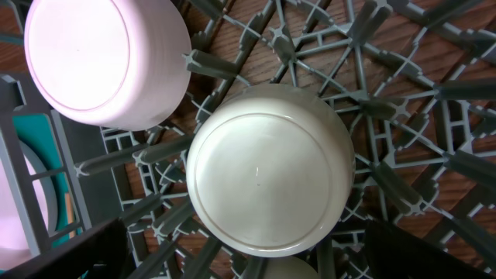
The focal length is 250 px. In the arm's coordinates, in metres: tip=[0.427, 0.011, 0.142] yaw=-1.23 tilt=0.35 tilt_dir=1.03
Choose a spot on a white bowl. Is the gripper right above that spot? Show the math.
White bowl: at (271, 167)
Where the gripper would land: (265, 186)
Gap right in the image ≈ 0.003 m
Gap up in the image ≈ 0.012 m
Image right, in the arm's axes = (cos(yaw), sin(yaw)) = (cos(-1.23), sin(-1.23)) = (0.334, -0.942)
Image up, in the arm's axes = (-sin(yaw), cos(yaw)) = (0.942, 0.334)
Move = gap right × image right + gap up × image up = 0.003 × (0.334, -0.942) + 0.012 × (0.942, 0.334) = (0.012, 0.001) m
Target = tip + move = (0.427, 0.011) + (0.012, 0.001) = (0.439, 0.012) m
Length of the move = √(0.012² + 0.001²) = 0.012 m
Lined up (within 0.02 m)? 0.012 < 0.02, so yes
